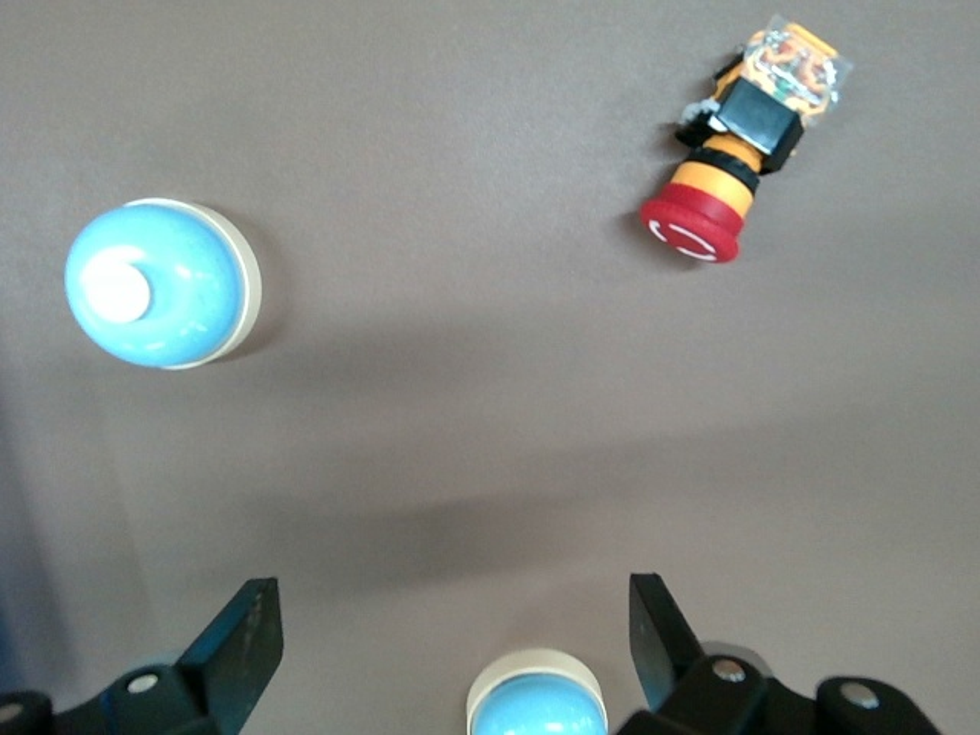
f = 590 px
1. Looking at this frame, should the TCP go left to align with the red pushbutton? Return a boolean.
false
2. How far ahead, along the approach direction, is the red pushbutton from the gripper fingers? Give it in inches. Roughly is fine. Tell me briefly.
The along-axis distance from the fingertips to the red pushbutton works out to 2 inches.
